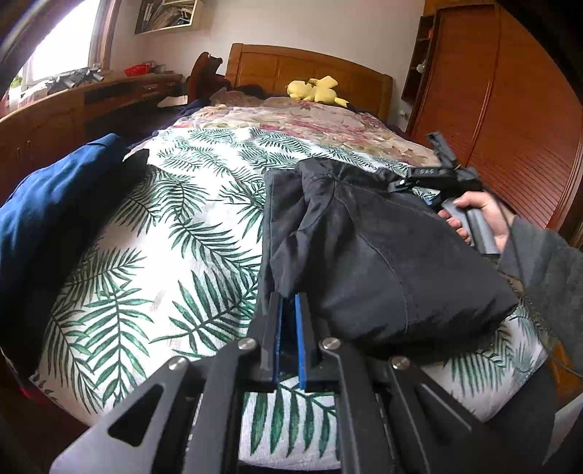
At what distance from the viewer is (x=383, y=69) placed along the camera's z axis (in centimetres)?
150.1

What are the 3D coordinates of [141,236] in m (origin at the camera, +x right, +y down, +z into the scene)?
(-0.165, -0.007, 0.211)

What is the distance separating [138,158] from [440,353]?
0.475m

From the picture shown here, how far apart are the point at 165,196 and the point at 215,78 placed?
1.489 m

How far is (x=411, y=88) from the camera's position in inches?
59.73

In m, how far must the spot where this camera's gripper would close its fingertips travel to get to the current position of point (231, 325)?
0.056

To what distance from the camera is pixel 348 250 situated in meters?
0.141

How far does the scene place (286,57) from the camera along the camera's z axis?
54.74 inches

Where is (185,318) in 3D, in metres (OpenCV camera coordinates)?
(-0.077, 0.057, 0.148)

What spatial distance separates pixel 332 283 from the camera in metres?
0.129

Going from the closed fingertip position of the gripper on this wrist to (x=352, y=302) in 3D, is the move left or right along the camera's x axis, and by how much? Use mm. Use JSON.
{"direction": "right", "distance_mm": 37}

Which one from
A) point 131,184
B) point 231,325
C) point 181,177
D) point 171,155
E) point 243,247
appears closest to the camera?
point 231,325

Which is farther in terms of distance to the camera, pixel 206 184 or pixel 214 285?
pixel 206 184

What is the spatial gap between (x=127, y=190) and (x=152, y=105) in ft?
4.587

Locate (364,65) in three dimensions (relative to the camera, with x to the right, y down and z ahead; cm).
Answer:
(68.3, -160.8, 148.6)

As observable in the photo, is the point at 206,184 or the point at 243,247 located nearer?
the point at 243,247

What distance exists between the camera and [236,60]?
1.360 m

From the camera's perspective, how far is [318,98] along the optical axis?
4.698ft

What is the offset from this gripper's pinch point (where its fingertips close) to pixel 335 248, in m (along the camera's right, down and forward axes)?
(0.030, -0.031, 0.010)

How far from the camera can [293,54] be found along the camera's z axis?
138.0 centimetres

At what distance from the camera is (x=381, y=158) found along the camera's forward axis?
74.5 centimetres

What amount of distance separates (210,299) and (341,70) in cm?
206.5

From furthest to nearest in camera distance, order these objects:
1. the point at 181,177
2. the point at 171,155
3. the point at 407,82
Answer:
the point at 407,82 > the point at 171,155 > the point at 181,177

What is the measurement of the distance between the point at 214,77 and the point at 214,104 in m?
0.328

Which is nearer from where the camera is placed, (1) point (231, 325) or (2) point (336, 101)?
(1) point (231, 325)

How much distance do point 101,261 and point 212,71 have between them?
1470 mm

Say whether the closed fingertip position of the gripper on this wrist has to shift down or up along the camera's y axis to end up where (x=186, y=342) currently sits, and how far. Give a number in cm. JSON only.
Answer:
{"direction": "down", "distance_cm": 3.5}
